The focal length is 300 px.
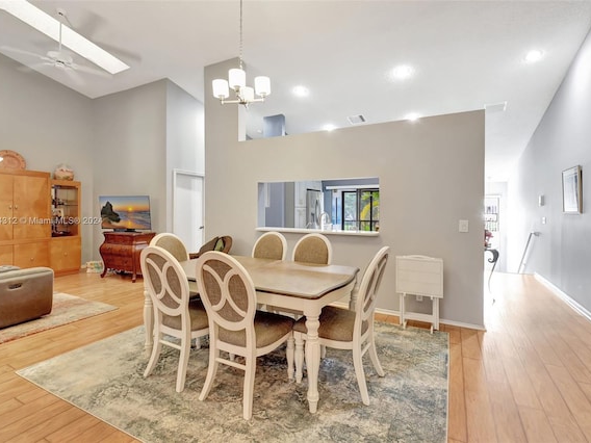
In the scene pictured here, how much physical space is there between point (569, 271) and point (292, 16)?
483 centimetres

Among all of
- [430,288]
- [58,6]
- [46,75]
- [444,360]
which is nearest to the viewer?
[444,360]

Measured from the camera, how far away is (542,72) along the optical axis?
4.17m

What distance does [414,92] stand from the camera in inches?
189

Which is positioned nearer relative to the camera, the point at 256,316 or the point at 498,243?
the point at 256,316

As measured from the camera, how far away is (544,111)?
5363 mm

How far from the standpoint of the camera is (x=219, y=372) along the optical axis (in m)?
2.33

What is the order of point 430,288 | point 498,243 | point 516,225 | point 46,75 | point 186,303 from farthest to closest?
point 498,243, point 516,225, point 46,75, point 430,288, point 186,303

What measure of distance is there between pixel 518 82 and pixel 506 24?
59.6 inches

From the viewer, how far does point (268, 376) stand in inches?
87.9

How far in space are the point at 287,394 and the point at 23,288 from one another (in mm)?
3093

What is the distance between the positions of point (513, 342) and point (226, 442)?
2.68 meters

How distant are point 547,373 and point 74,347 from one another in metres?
3.90

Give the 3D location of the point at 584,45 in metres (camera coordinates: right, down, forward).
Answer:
(3.45, -2.11, 3.54)

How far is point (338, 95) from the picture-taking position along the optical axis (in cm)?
515

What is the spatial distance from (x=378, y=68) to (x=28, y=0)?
4.58 metres

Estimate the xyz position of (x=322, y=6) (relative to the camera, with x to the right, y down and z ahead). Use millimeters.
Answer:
(290, -2330, 3290)

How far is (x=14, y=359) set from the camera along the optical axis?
2548 mm

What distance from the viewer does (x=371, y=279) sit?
192cm

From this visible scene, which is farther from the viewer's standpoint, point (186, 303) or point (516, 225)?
point (516, 225)

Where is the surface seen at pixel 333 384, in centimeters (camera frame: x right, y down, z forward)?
(27, 114, 213)

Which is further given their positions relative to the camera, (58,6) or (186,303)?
(58,6)

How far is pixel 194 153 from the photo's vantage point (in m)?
6.05
